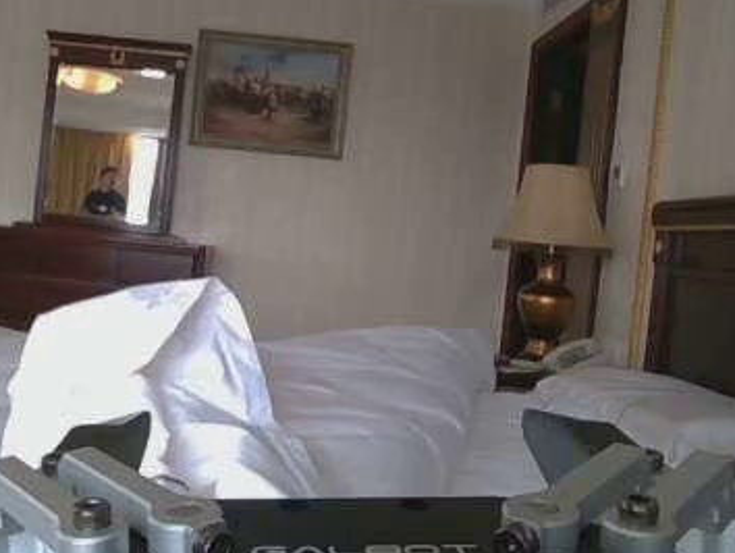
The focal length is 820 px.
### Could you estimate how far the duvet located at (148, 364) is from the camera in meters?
Approx. 0.80m.

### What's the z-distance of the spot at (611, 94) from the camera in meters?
Approx. 3.16m.

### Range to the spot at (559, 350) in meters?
Approx. 2.78m.

